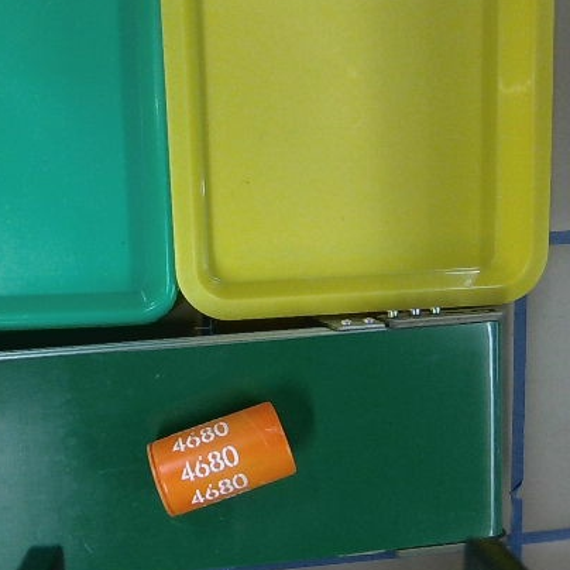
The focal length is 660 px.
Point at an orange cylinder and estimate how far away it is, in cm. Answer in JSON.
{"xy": [229, 455], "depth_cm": 39.1}
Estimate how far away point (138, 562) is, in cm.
42.0
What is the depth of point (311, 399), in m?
0.416
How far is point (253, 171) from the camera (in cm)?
46.0
